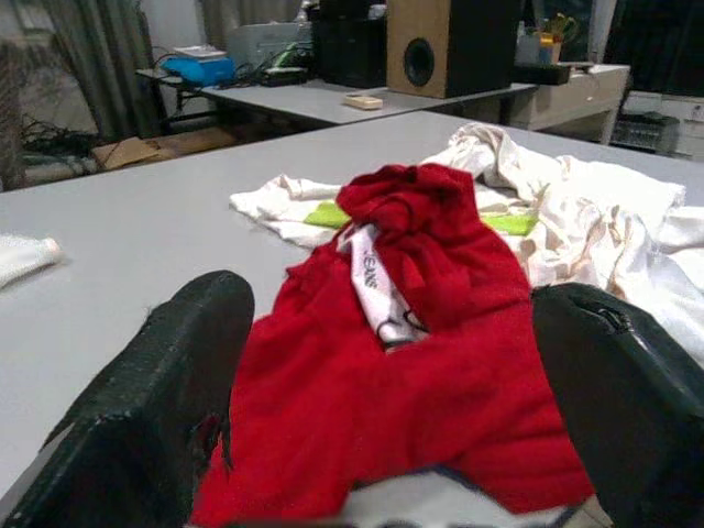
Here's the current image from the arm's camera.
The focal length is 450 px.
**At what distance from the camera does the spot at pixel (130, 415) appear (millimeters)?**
56 mm.

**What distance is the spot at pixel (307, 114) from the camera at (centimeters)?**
93.4 cm.

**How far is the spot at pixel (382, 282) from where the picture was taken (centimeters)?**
29.9 cm.

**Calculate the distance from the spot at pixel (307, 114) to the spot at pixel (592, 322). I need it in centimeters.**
93.0 cm.

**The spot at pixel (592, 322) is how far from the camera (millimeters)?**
76 mm.

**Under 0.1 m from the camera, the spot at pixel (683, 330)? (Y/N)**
N.

